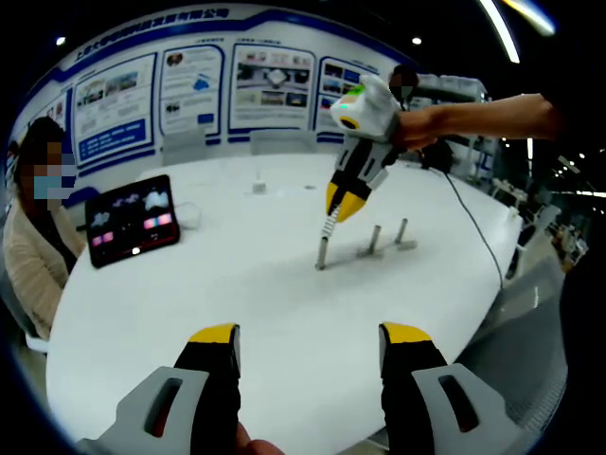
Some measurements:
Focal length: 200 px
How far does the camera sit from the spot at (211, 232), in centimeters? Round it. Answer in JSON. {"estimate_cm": 38}
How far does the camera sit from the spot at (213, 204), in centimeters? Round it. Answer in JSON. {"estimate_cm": 49}
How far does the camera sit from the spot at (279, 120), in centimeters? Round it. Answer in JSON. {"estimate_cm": 202}
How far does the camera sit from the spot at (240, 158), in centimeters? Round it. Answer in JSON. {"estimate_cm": 97}
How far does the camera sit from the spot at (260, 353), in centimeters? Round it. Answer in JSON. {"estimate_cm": 20}
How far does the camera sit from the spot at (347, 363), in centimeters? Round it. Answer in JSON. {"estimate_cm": 19}
